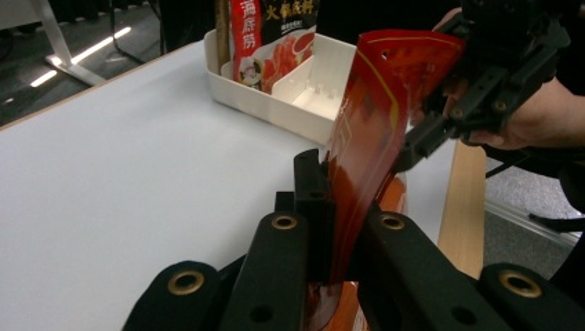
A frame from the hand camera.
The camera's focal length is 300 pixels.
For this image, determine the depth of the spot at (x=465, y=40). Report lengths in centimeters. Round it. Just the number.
20
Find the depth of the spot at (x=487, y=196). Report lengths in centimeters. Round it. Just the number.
135
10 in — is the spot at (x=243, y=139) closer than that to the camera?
No
